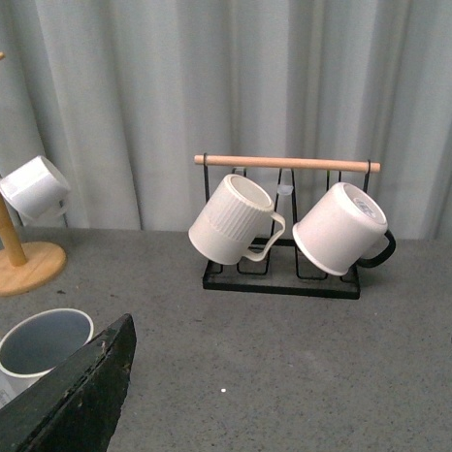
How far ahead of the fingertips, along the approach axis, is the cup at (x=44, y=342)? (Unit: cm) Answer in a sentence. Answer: The gripper's remaining advance to be level with the cup at (x=44, y=342) is 19.8 centimetres.
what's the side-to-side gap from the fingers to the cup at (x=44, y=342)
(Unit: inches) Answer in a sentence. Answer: Lining my fingers up with the cup at (x=44, y=342) takes a sideways move of 8.5 inches to the left.
